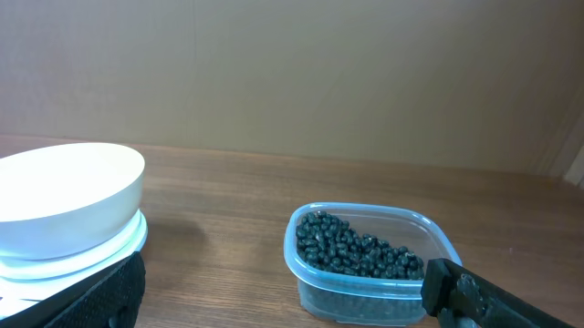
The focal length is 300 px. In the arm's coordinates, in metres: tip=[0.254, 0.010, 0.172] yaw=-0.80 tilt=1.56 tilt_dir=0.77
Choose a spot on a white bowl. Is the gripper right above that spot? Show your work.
White bowl: pixel (71, 183)
Where the gripper would land: below the picture
Error right in the picture ≈ -0.271 m
Error up in the picture ≈ 0.252 m
Picture right, in the arm's axes = (cos(yaw), sin(yaw)) = (cos(-0.80), sin(-0.80)) = (0.697, -0.717)
Picture up, in the arm's axes = (-sin(yaw), cos(yaw)) = (0.717, 0.697)
Move = error right · picture right + error up · picture up = -0.271 · (0.697, -0.717) + 0.252 · (0.717, 0.697) = (-0.008, 0.370) m
New position = tip + move = (0.254, 0.010) + (-0.008, 0.370) = (0.246, 0.380) m
Distance to move = √((-0.008)² + 0.370²) = 0.370 m
Lined up (within 0.02 m)? 0.370 ≥ 0.02, so no
